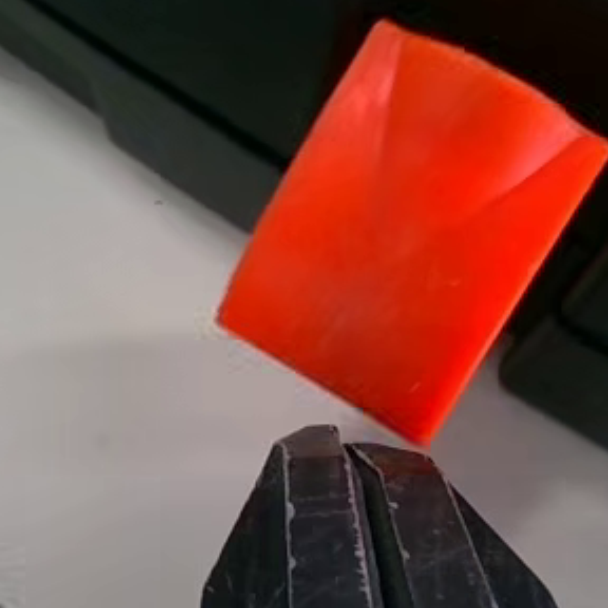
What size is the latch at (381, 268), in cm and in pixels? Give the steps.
True span ≈ 3.3 cm
Edge pixels: (313, 380), (504, 71)
Span in the image = √((504 - 313)² + (380 - 71)²) = 363 px
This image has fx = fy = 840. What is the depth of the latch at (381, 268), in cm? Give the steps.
Depth = focal length · true span / span in the image = 840 · 3.3 / 363 = 7.6 cm
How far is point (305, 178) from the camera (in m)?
0.08
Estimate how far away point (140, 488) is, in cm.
11.9
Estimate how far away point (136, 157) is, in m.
0.14
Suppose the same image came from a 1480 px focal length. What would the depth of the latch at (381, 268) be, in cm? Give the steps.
Depth = focal length · true span / span in the image = 1480 · 3.3 / 363 = 13.5 cm
